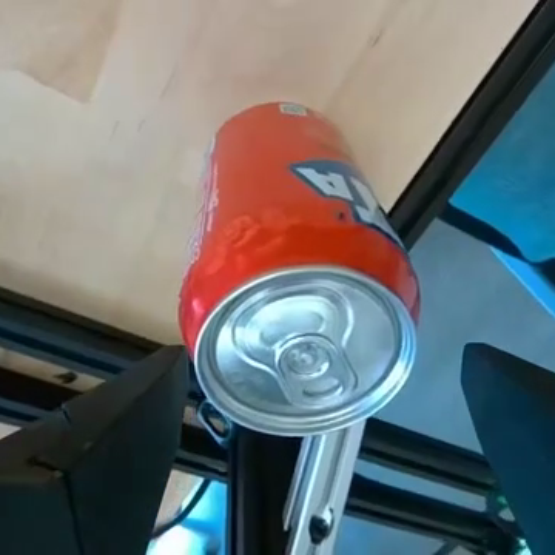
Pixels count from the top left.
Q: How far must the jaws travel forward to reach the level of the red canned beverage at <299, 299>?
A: roughly 1.4 centimeters
